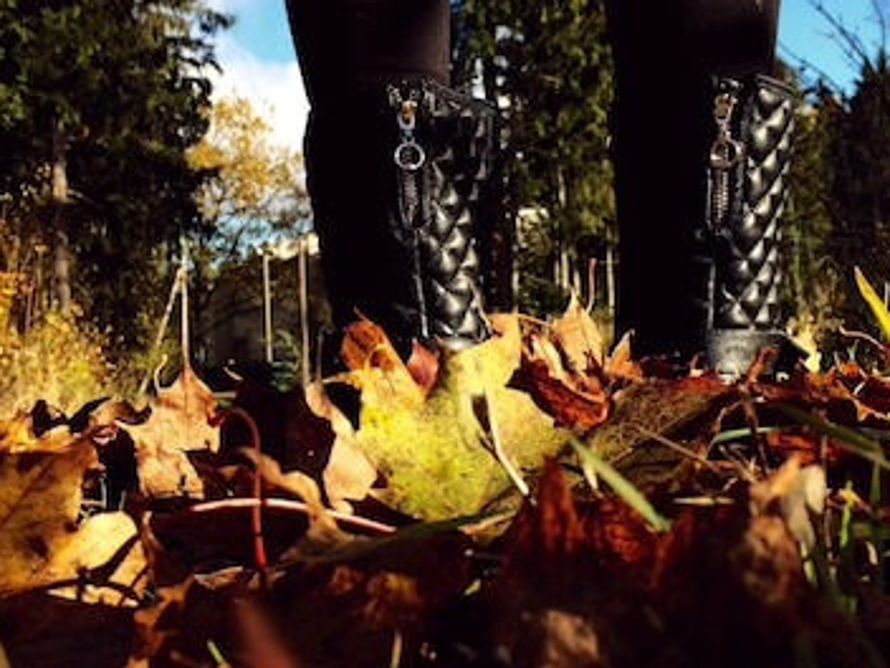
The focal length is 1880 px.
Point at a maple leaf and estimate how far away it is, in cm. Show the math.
Location: (451, 428)
Edges: (372, 461), (527, 395)
Size in the image = sqrt((527 - 372)^2 + (461 - 395)^2) = 168 px
Real size: about 7.3 cm
Depth = focal length * real size / size in the image = 1880 * 7.3 / 168 = 81.7 cm
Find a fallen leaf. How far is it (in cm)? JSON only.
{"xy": [29, 512], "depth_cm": 73.5}
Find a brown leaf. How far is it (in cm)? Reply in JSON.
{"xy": [575, 583], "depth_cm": 59.2}
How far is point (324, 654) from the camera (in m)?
0.657
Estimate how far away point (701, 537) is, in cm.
58.3
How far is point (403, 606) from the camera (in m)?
0.664
